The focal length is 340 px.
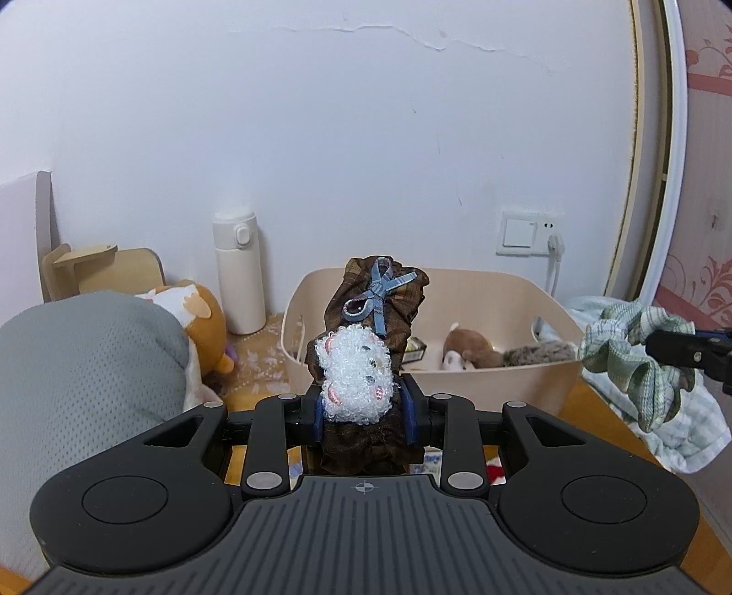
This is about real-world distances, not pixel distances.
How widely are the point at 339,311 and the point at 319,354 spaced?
33mm

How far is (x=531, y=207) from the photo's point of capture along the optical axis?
1.913 ft

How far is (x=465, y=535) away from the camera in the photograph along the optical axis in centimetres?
4.6

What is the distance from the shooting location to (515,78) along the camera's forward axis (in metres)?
0.461

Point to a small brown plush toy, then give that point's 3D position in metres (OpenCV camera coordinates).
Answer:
(471, 350), at (0.116, 0.053, 0.367)

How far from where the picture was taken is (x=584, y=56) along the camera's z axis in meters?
0.451

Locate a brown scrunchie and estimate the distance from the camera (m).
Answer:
[379,316], 0.157 m

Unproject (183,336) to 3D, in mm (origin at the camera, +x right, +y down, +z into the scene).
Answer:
(-170, 31, 283)

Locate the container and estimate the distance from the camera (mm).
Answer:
(494, 380), 255 mm

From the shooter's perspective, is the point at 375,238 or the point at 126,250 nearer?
the point at 126,250

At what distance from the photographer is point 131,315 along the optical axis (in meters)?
0.251

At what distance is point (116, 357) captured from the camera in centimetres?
21.2

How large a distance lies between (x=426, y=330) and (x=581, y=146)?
1.672 feet

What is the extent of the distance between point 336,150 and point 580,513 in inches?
19.81

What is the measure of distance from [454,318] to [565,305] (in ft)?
1.022

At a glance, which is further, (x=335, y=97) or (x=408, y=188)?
(x=408, y=188)

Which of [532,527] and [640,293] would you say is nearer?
[532,527]

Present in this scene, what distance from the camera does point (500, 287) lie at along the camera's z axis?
43.8 centimetres

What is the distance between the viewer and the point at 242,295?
46.4 cm

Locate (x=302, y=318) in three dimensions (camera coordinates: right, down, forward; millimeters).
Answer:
(-74, 19, 387)
